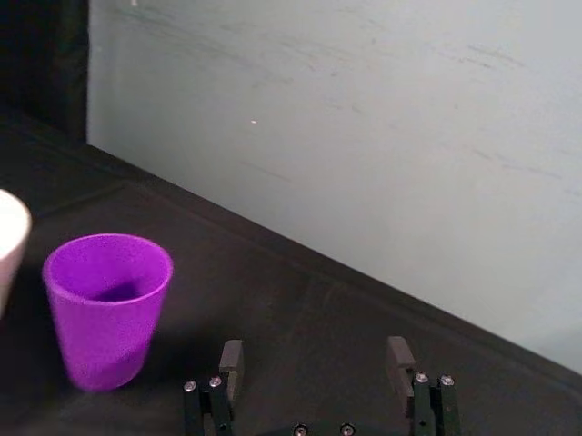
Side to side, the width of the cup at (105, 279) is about 5.9 centimetres.
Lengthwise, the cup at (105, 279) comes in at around 9.3 centimetres.
